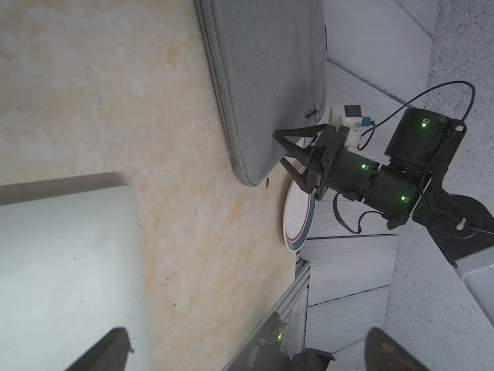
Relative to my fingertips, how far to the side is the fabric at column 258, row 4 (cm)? right 2.7 cm
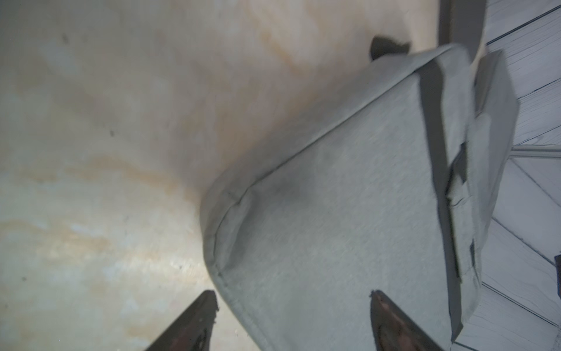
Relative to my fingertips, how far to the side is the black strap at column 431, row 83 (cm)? right 12.1 cm
